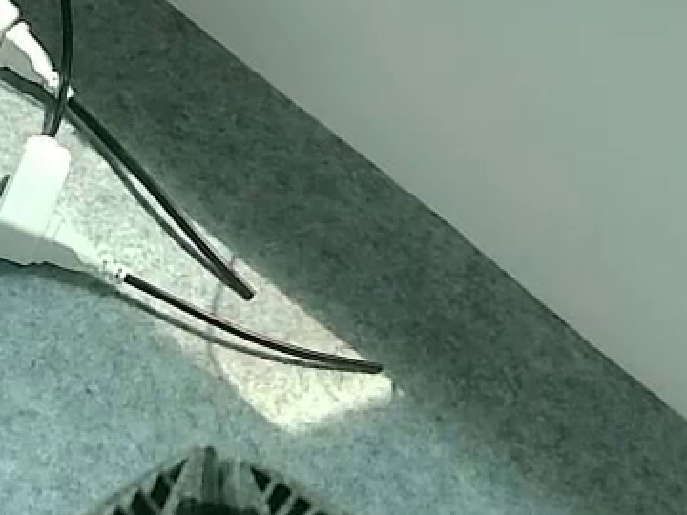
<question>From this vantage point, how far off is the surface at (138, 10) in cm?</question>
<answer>Measured from the camera, the surface at (138, 10) is 45.8 centimetres away.</answer>
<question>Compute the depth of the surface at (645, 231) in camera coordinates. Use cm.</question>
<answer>The range from the camera to the surface at (645, 231) is 41.2 centimetres.</answer>
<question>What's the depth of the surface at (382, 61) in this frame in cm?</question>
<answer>The camera sees the surface at (382, 61) at a depth of 42.8 centimetres.</answer>
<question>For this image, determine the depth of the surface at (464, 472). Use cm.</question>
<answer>The distance from the camera to the surface at (464, 472) is 39.8 centimetres.</answer>
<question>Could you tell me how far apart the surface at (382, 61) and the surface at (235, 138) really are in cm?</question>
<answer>The distance from the surface at (382, 61) to the surface at (235, 138) is 8.3 centimetres.</answer>
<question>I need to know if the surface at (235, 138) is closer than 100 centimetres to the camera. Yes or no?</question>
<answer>Yes</answer>
